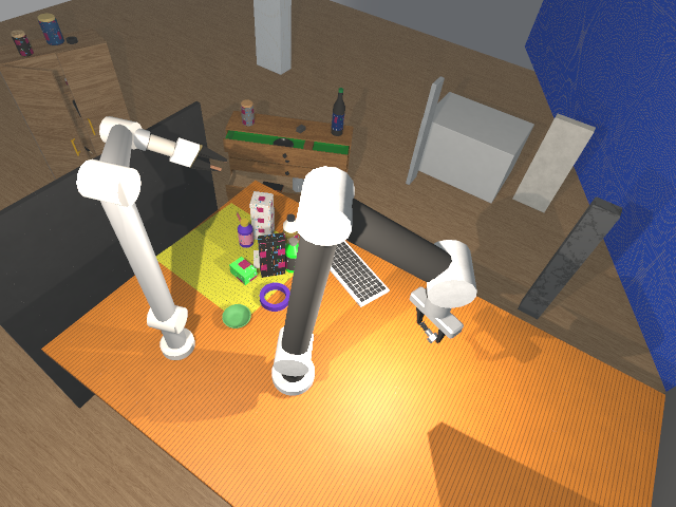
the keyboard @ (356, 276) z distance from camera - 1.60 m.
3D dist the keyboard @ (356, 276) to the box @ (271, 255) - 0.32 m.
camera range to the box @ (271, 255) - 1.50 m.
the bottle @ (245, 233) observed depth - 1.61 m.
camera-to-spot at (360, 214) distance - 0.79 m.
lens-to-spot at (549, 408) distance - 1.35 m.
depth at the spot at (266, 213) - 1.58 m.
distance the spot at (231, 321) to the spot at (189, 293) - 0.19 m.
